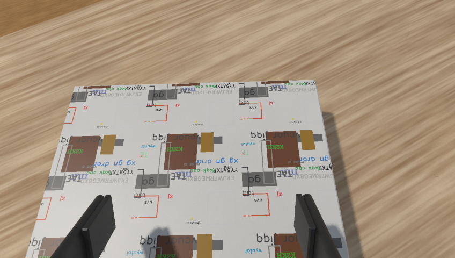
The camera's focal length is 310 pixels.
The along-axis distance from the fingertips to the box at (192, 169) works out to 0.038 m.
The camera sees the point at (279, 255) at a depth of 0.139 m.
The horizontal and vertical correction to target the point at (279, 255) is 0.032 m to the right and 0.027 m down.
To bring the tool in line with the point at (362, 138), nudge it right.
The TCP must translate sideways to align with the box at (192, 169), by 0.009 m to the left.
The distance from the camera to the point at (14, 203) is 0.188 m.
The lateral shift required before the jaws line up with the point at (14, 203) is 0.119 m to the left.
